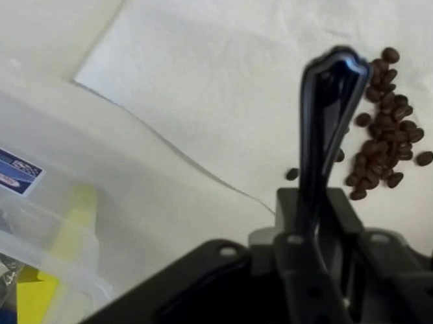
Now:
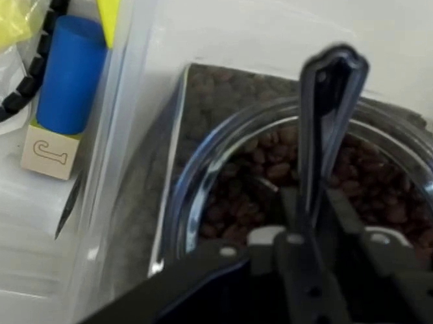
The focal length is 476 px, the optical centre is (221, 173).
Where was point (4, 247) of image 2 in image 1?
out of view
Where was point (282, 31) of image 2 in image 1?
out of view
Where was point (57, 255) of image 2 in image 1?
out of view
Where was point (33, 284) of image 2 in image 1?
out of view
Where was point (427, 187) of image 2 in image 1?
out of view
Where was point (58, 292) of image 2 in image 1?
out of view
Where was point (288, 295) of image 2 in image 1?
on the gripper
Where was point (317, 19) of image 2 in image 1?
out of view
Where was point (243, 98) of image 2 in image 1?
out of view
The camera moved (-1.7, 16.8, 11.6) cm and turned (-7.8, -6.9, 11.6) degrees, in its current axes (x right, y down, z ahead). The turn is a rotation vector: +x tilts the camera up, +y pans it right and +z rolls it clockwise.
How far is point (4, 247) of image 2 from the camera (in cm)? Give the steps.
Match in image 1: out of view, so can't triangulate
Estimated depth ~ 37.3 cm
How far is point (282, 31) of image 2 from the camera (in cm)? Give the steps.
Match in image 1: out of view, so can't triangulate
Estimated depth ~ 28.4 cm
